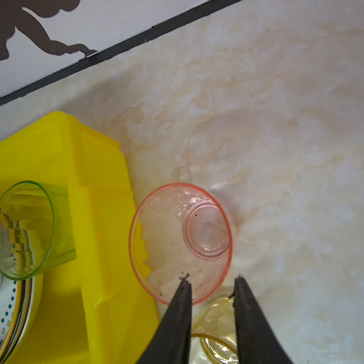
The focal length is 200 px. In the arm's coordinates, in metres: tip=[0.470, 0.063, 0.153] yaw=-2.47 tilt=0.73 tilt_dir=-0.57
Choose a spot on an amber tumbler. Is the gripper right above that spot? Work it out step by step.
Amber tumbler: at (215, 318)
Spot straight below the gripper: (229, 266)
Error right in the image ≈ -0.034 m
Error up in the image ≈ -0.067 m
Image right, in the arm's axes = (cos(yaw), sin(yaw)) = (cos(-2.47), sin(-2.47)) = (-0.783, -0.622)
Image up, in the arm's axes = (-sin(yaw), cos(yaw)) = (0.622, -0.783)
Move = error right × image right + error up × image up = -0.034 × (-0.783, -0.622) + (-0.067) × (0.622, -0.783) = (-0.015, 0.074) m
Target = tip + move = (0.470, 0.063) + (-0.015, 0.074) = (0.455, 0.137) m
Distance to move = √((-0.015)² + 0.074²) = 0.076 m
Lined up (within 0.02 m)? 0.076 ≥ 0.02, so no
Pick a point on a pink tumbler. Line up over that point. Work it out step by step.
Pink tumbler: at (180, 239)
Spot straight below the gripper: (229, 266)
Error right in the image ≈ -0.076 m
Error up in the image ≈ 0.007 m
Image right, in the arm's axes = (cos(yaw), sin(yaw)) = (cos(-2.47), sin(-2.47)) = (-0.783, -0.622)
Image up, in the arm's axes = (-sin(yaw), cos(yaw)) = (0.622, -0.783)
Move = error right × image right + error up × image up = -0.076 × (-0.783, -0.622) + 0.007 × (0.622, -0.783) = (0.064, 0.042) m
Target = tip + move = (0.470, 0.063) + (0.064, 0.042) = (0.534, 0.105) m
Distance to move = √(0.064² + 0.042²) = 0.077 m
Lined up before moving (within 0.02 m)? 0.077 ≥ 0.02, so no
